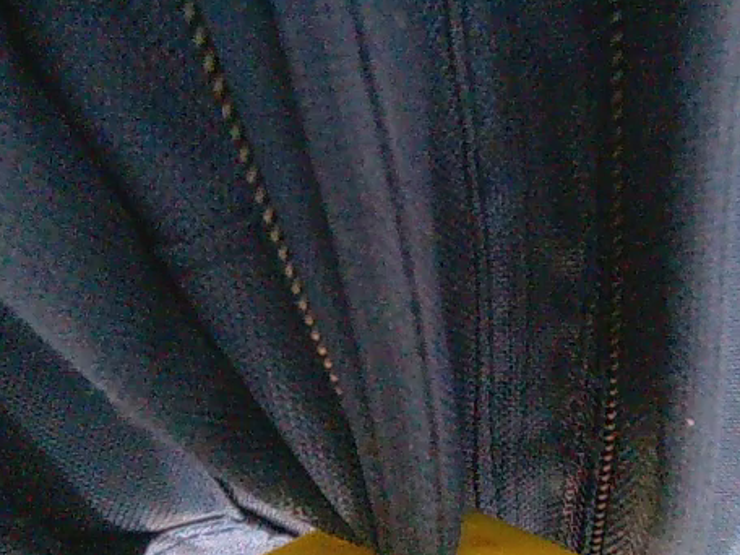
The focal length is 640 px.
What distance is the point at [419, 495] from the camera at? (in centimetres) Return JSON. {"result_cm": 6.9}
So how far away from us is the point at [442, 533] in this picture? (in centimetres) Return JSON. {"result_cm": 7.0}
Which is closer to the camera if you compare the point at [265, 276] and the point at [88, 536]? Return JSON. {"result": "point at [265, 276]"}
Checking: how far is the point at [132, 59] from my camera right now? (in centimetres) Return JSON. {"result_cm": 6.7}
Checking: how far is the point at [442, 533] from the point at [265, 276]? (in centimetres) Return JSON. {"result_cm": 3.5}
Is the camera more than 9 centimetres away from the point at [429, 473]? Return JSON. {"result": false}
Along the viewing direction, how far away is the point at [703, 156]? (in centimetres) Return JSON. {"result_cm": 6.4}
